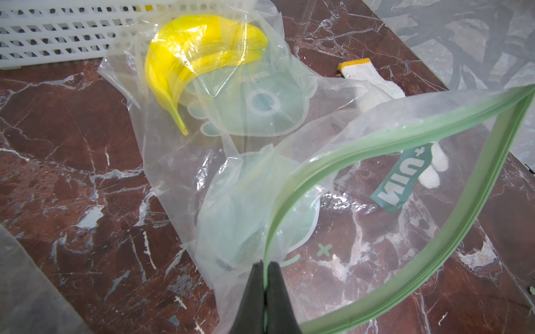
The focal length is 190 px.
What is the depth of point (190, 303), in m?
0.153
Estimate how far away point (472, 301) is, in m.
0.205
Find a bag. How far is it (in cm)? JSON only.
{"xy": [374, 220], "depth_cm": 21.5}
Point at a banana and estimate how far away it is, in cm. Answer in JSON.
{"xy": [197, 44], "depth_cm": 18.7}
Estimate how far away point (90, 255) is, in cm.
15.1
